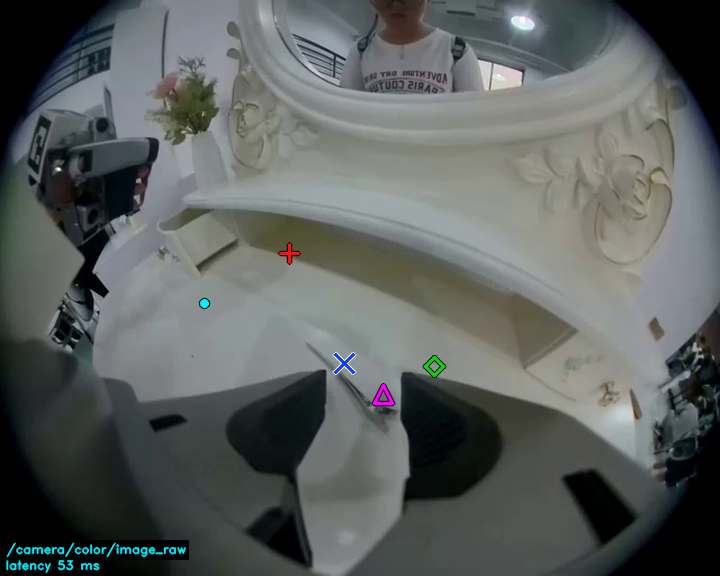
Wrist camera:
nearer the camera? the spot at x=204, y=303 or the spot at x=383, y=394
The spot at x=383, y=394.
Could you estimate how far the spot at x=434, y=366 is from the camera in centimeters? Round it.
About 12 cm.
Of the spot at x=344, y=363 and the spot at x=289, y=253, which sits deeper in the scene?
The spot at x=289, y=253.
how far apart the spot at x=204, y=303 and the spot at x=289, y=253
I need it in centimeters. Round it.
About 13 cm.
